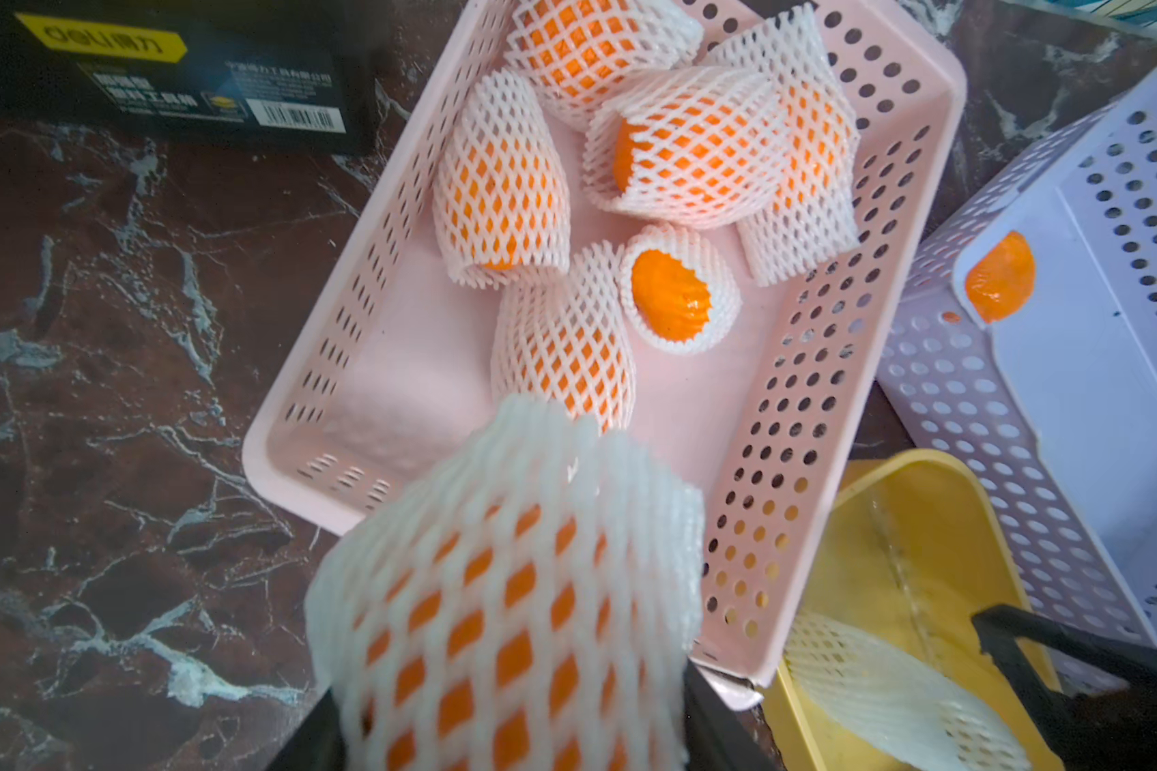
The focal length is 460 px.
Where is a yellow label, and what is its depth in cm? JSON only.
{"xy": [101, 44], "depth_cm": 18.0}
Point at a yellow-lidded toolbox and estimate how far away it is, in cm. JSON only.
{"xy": [180, 77], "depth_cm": 19.8}
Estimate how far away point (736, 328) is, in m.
0.310
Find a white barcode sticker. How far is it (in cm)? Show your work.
Pixel: (295, 117)
Opposite edges: (252, 112), (342, 121)
Span in pixels = √((342 - 252)² + (121 - 112)²) = 90 px
True span ≈ 4.2 cm
Distance = focal length × true span / span in pixels = 460 × 4.2 / 90 = 21.5 cm
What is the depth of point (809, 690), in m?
0.292
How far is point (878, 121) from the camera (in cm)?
28.7
